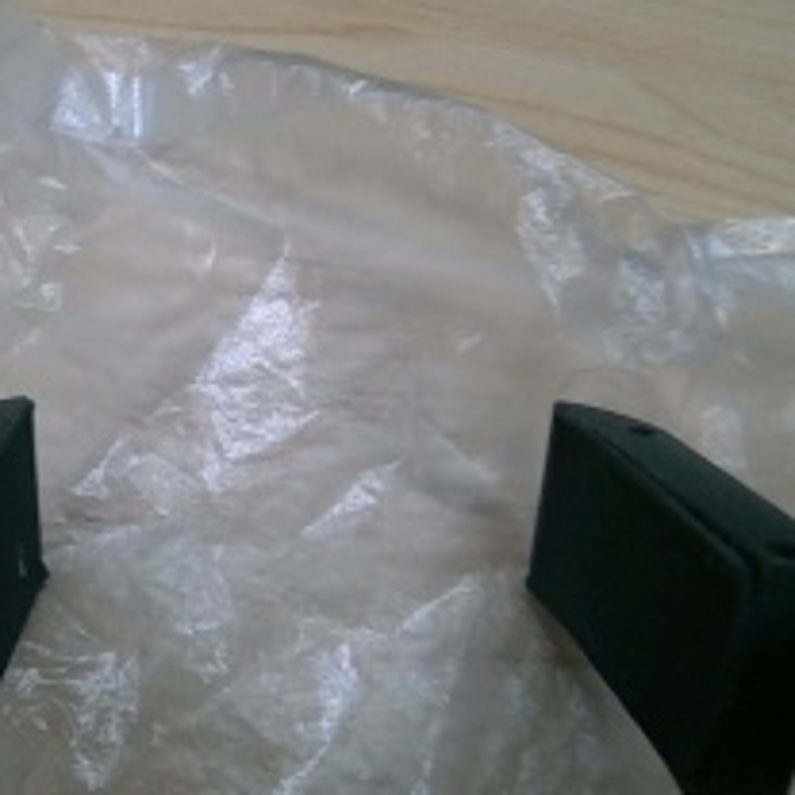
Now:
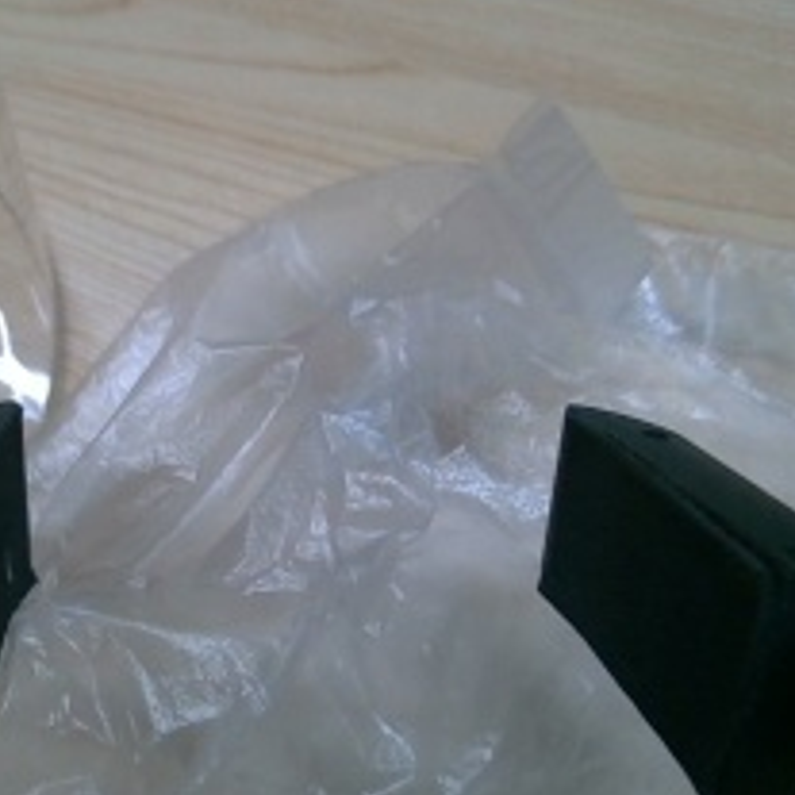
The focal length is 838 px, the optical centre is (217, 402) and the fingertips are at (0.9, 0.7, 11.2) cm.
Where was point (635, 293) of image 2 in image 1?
[57, 95]
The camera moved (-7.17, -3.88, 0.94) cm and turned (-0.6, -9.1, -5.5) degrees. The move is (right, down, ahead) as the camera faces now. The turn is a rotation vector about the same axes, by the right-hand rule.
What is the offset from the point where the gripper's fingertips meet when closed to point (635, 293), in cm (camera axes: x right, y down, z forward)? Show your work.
In image 1: (57, 95)
Lens distortion: small
With the camera's turn undone = (57, 95) rotated by (0.6, 9.1, 5.5) degrees = (221, 82)
Disparity in x = 221 − 635 = -414 px
Pixels from centre = 221 − 217 = 4 px
Depth = (focal length × move right − pixels from centre × move ahead) / disparity = (838 × (-7.17) − 4 × 0.94) / (-414) = (-6008.46 − 3.76) / (-414) = -6012.22 / (-414) = 14.5 cm
Right of the camera = (x − centre x) × depth / focal length = (635 − 217) × 14.5 / 838 = 7.2 cm
Down from the camera = (y − centre y) × depth / focal length = (293 − 402) × 14.5 / 838 = -1.9 cm
From the fingertips = (right, down, depth) − fingertips = (7.2, -1.9, 14.5) − (0.9, 0.7, 11.2) = (6.3, -2.6, 3.3) cm
Between the fingers? no
